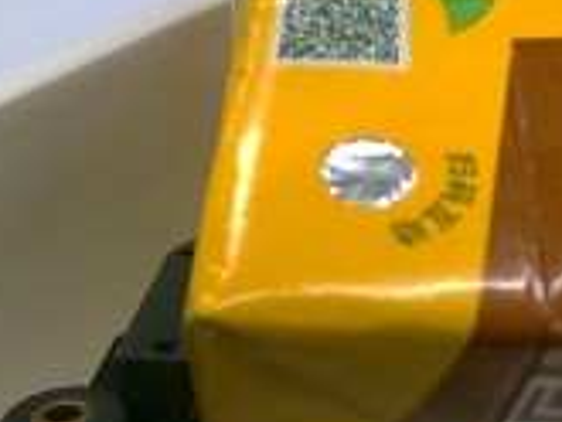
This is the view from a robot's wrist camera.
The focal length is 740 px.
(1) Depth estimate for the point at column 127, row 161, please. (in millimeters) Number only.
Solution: 110
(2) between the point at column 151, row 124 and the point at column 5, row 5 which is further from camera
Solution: point at column 5, row 5
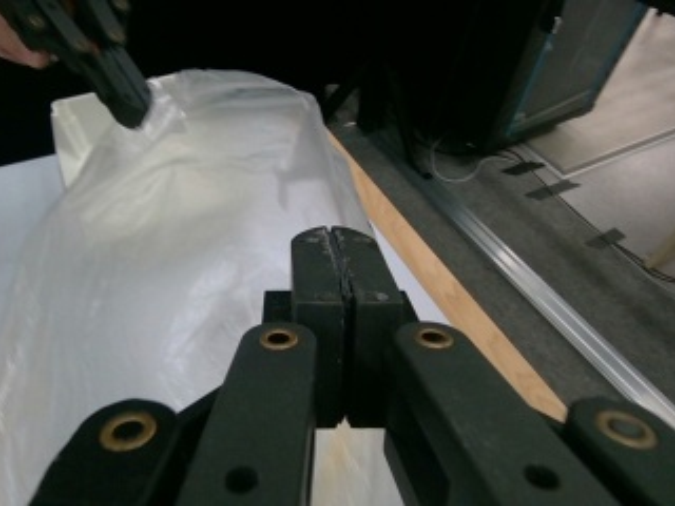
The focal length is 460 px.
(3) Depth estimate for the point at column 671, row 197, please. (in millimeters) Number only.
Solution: 1747
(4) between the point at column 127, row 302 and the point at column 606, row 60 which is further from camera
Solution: point at column 606, row 60
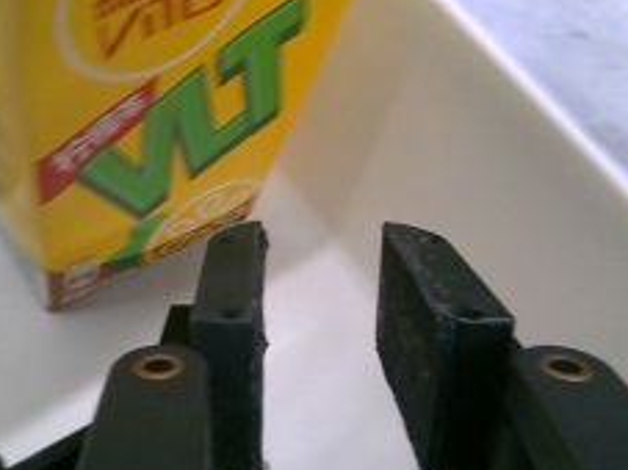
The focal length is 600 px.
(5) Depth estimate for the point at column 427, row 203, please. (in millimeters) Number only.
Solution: 155
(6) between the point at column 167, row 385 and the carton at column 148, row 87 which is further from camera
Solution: carton at column 148, row 87
